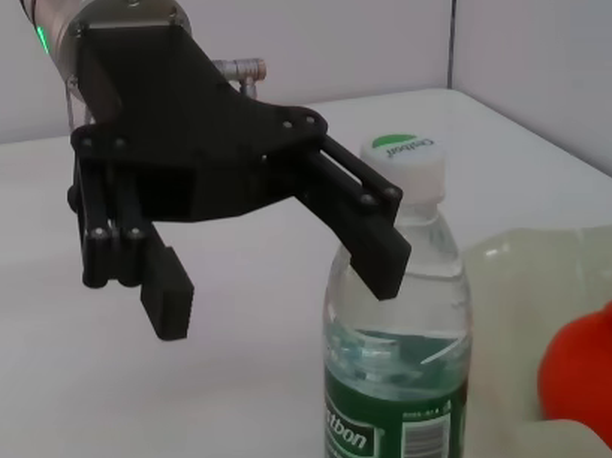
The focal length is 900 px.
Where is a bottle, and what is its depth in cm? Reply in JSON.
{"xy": [397, 356], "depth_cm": 35.7}
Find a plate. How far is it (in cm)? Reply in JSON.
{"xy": [546, 259], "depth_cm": 52.7}
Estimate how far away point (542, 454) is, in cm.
40.8
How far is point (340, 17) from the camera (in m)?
0.914
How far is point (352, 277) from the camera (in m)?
0.361
